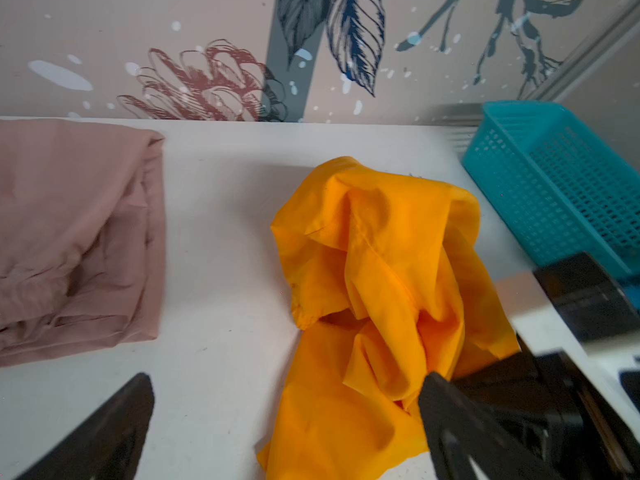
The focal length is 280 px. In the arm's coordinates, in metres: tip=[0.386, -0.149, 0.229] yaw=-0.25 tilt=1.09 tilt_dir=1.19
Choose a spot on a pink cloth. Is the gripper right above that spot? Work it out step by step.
Pink cloth: at (30, 217)
Going straight down, the gripper lands at: (229, 417)
Gap right in the image ≈ -0.220 m
Gap up in the image ≈ 0.159 m
Image right, in the arm's axes = (cos(yaw), sin(yaw)) = (cos(-0.25), sin(-0.25)) = (0.969, -0.247)
Image up, in the arm's axes = (-sin(yaw), cos(yaw)) = (0.247, 0.969)
Move = gap right × image right + gap up × image up = -0.220 × (0.969, -0.247) + 0.159 × (0.247, 0.969) = (-0.174, 0.208) m
Goal = tip + move = (0.386, -0.149) + (-0.174, 0.208) = (0.212, 0.059) m
Length of the move = √((-0.174)² + 0.208²) = 0.271 m
Lined up (within 0.02 m)? 0.271 ≥ 0.02, so no
